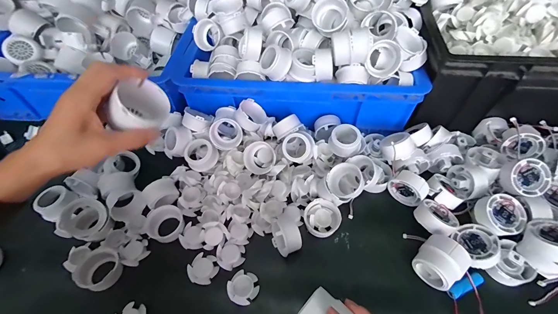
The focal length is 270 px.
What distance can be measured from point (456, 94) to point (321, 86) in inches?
9.24

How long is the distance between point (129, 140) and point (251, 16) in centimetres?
34.9

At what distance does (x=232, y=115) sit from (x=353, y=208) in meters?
0.26

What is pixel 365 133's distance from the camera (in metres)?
0.51

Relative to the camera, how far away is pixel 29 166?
25.4 cm

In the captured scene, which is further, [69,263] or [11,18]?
[11,18]

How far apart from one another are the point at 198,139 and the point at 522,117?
21.92 inches

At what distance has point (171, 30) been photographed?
0.60 m

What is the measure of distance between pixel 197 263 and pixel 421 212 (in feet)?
1.08

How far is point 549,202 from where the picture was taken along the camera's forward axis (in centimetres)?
37.8

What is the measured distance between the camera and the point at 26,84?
465 mm

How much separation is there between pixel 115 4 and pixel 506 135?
2.556 feet

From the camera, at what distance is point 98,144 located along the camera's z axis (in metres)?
0.27

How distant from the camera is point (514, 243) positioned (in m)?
0.37

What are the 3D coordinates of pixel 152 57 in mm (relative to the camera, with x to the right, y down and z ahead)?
(-288, -226, 620)

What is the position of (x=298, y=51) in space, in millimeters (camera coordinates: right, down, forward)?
(31, -170, 437)

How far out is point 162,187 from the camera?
421mm

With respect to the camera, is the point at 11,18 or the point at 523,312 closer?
the point at 523,312

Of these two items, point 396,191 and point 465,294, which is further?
point 396,191

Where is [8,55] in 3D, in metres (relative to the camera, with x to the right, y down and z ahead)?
(-0.505, -0.189, 0.509)

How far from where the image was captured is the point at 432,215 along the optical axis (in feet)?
1.27

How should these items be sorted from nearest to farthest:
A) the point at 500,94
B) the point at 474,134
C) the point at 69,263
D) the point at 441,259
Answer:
the point at 441,259 < the point at 69,263 < the point at 500,94 < the point at 474,134

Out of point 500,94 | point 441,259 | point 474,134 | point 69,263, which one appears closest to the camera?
point 441,259
